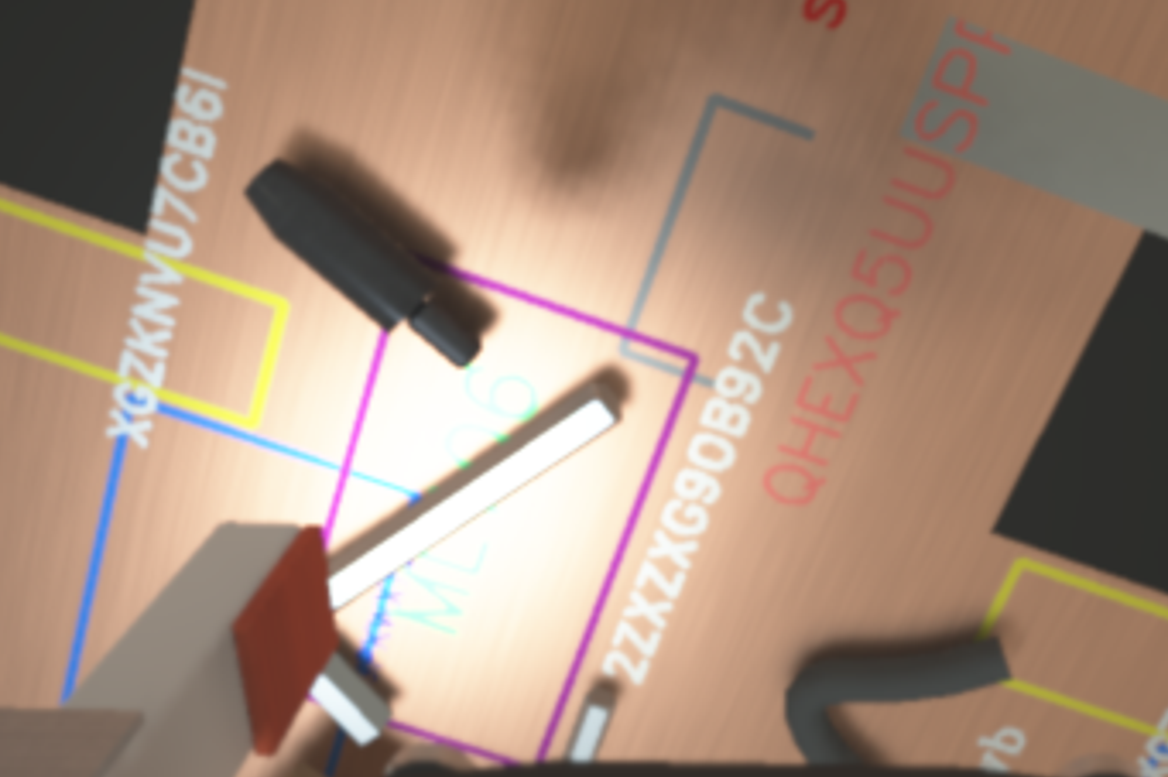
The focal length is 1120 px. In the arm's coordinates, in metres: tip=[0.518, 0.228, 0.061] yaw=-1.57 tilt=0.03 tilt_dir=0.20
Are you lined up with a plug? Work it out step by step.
Plug: at (357, 258)
Spot straight below the gripper: (769, 365)
Offset right in the picture ≈ -0.056 m
Offset up in the picture ≈ 0.019 m
Picture right, in the arm's axes = (cos(yaw), sin(yaw)) = (cos(-1.57), sin(-1.57)) = (0.001, -1.000)
Picture up, in the arm's axes = (-sin(yaw), cos(yaw)) = (1.000, 0.001)
Move = offset right * picture right + offset up * picture up = -0.056 * (0.001, -1.000) + 0.019 * (1.000, 0.001) = (0.019, 0.056) m
Goal = tip + move = (0.518, 0.228) + (0.019, 0.056) = (0.537, 0.284) m
Length of the move = sqrt(0.019^2 + 0.056^2) = 0.059 m
Lined up (within 0.02 m)? 0.059 >= 0.02, so no
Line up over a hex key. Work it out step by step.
Hex key: at (446, 521)
Spot straight below the gripper: (769, 365)
Offset right in the picture ≈ -0.048 m
Offset up in the picture ≈ -0.023 m
Picture right, in the arm's axes = (cos(yaw), sin(yaw)) = (cos(-1.57), sin(-1.57)) = (0.001, -1.000)
Picture up, in the arm's axes = (-sin(yaw), cos(yaw)) = (1.000, 0.001)
Move = offset right * picture right + offset up * picture up = -0.048 * (0.001, -1.000) + (-0.023) * (1.000, 0.001) = (-0.023, 0.048) m
Goal = tip + move = (0.518, 0.228) + (-0.023, 0.048) = (0.495, 0.276) m
Length of the move = sqrt((-0.023)^2 + 0.048^2) = 0.053 m
Lined up to begin with (within 0.02 m)? 0.053 >= 0.02, so no
